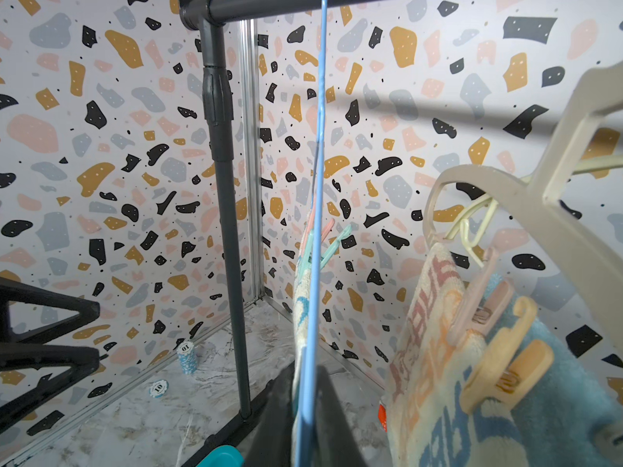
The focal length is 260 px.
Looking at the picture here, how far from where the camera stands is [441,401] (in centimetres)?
19.8

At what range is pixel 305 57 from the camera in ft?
1.786

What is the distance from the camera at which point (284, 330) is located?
0.803m

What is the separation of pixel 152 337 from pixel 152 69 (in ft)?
2.016

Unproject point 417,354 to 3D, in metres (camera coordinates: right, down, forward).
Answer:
(0.111, 0.119, 0.281)

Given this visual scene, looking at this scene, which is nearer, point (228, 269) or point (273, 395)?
point (273, 395)

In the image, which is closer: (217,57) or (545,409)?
(545,409)

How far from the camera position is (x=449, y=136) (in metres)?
0.429

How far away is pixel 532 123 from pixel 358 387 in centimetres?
61.8

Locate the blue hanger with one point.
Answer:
(320, 121)

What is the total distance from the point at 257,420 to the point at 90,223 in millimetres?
523

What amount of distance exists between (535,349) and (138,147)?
665mm

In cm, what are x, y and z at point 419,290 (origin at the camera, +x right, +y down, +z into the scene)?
(12.3, 6.1, 30.3)

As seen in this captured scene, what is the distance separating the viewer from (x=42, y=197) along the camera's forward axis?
1.486 feet

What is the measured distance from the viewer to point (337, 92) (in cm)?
52.5

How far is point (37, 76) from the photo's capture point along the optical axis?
1.326 feet

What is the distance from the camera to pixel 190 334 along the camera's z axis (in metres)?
0.795

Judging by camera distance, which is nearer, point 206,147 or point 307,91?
point 307,91
